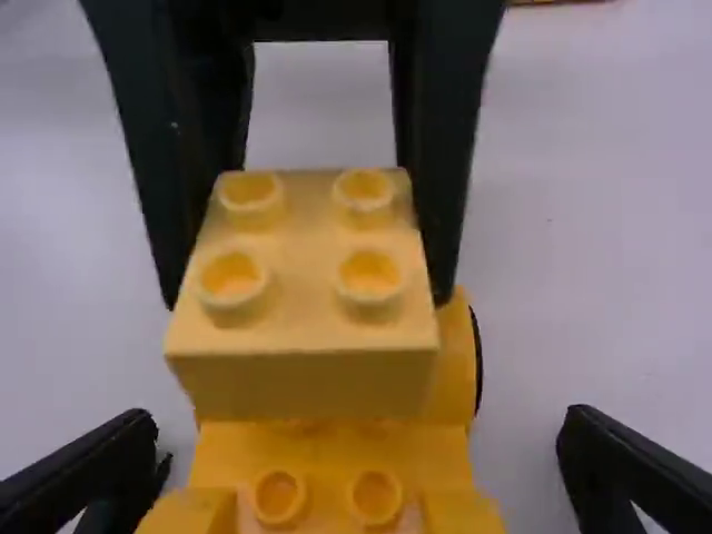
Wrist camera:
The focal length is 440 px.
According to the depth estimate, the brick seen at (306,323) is 5.4 centimeters from the camera.
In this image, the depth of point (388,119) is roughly 20.7 centimeters.
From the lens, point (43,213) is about 16.3 centimeters away.
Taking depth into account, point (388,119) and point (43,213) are 14.9 centimeters apart.
